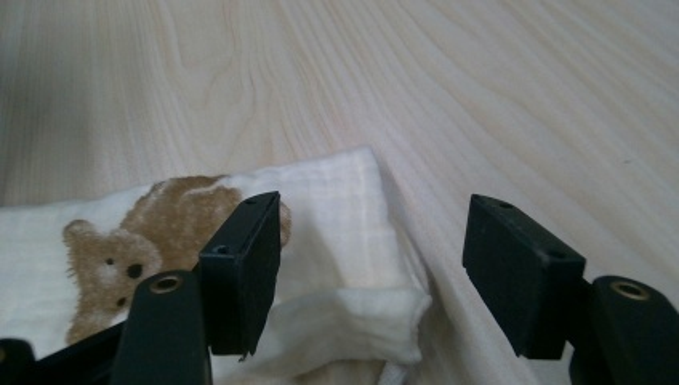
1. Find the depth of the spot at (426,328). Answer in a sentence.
I'd say 11.3cm.
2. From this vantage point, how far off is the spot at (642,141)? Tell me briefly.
Close to 14.2cm.
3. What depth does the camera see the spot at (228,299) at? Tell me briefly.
6.3cm from the camera.
